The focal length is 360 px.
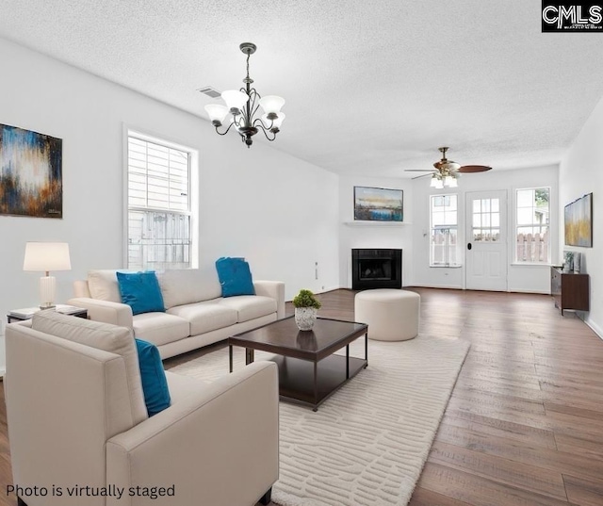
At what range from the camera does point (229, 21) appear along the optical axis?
8.77ft

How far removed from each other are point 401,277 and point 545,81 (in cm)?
572

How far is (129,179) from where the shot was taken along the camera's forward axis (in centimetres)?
412

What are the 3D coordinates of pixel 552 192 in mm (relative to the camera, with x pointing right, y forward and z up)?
(5293, 7555, 1271)

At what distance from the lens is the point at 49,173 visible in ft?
10.7

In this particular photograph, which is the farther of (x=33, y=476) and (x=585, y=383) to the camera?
(x=585, y=383)

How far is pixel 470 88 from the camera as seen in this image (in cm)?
382

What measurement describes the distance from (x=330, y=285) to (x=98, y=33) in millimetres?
6254

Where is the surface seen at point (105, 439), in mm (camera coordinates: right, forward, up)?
(-549, 1006, -524)

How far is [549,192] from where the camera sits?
25.0 ft

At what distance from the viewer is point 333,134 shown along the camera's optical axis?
549 centimetres

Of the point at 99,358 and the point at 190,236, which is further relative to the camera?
the point at 190,236

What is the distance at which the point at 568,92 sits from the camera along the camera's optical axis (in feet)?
13.0

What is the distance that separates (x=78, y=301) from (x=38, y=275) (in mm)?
560

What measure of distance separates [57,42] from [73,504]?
3478 mm

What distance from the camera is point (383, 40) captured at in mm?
2928

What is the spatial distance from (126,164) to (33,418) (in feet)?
10.6

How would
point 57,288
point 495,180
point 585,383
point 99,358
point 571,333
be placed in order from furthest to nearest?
1. point 495,180
2. point 571,333
3. point 57,288
4. point 585,383
5. point 99,358

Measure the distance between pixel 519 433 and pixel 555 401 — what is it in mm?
646

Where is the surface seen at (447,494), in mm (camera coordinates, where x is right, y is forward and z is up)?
(649, 1598, -1075)

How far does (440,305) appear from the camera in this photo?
248 inches

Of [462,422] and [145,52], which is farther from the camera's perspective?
[145,52]

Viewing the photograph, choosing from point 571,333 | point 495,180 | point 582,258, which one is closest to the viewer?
point 571,333
